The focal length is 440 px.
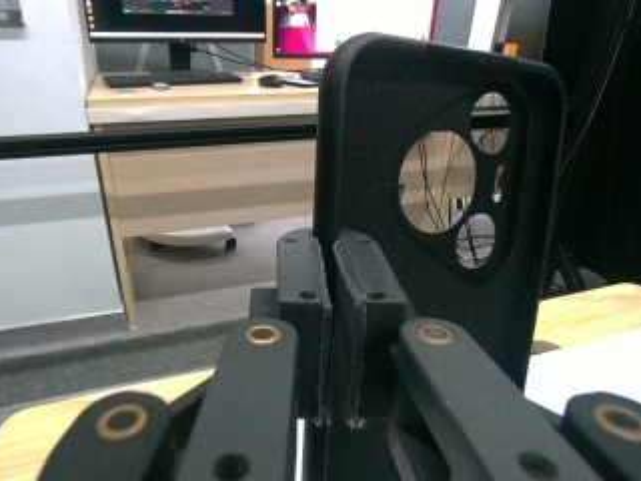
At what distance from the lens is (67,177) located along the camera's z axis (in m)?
1.130

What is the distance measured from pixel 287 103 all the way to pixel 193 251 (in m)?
0.928

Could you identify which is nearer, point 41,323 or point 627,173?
point 41,323

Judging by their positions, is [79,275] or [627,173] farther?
[627,173]

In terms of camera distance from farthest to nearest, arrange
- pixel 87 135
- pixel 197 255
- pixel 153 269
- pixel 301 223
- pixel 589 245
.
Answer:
pixel 301 223, pixel 197 255, pixel 153 269, pixel 589 245, pixel 87 135

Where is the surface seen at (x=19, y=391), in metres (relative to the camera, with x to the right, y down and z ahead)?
(-0.851, 0.428, 1.143)

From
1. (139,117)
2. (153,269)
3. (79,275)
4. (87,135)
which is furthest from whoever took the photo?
(153,269)

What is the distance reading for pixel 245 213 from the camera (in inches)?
56.86

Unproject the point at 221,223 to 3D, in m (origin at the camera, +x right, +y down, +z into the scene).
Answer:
(-0.333, -0.057, 1.427)

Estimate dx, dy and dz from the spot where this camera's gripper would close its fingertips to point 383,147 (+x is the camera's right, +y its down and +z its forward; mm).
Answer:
(19, -35, 15)

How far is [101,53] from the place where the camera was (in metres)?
1.696

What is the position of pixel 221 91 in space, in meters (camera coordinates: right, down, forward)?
(-0.300, -0.450, 1.284)

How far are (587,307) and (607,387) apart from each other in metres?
0.183

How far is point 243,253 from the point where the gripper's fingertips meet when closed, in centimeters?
184.5

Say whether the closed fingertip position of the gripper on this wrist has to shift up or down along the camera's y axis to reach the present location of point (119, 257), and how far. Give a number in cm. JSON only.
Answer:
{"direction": "down", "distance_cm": 4.6}

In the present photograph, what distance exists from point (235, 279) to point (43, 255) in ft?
2.366

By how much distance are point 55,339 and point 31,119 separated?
70.1 cm

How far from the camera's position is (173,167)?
1276 mm

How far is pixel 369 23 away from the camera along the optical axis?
5.361 ft

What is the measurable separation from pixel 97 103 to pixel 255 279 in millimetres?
893

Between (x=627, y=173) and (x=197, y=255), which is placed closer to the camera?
(x=627, y=173)

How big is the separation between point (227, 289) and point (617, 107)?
1382 millimetres

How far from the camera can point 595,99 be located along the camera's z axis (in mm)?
1288

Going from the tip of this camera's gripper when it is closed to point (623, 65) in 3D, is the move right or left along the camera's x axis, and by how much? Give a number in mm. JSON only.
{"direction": "right", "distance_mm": 831}

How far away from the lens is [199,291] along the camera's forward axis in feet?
5.381

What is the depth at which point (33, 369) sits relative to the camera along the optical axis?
121.8cm

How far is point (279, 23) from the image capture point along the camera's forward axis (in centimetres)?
156.9
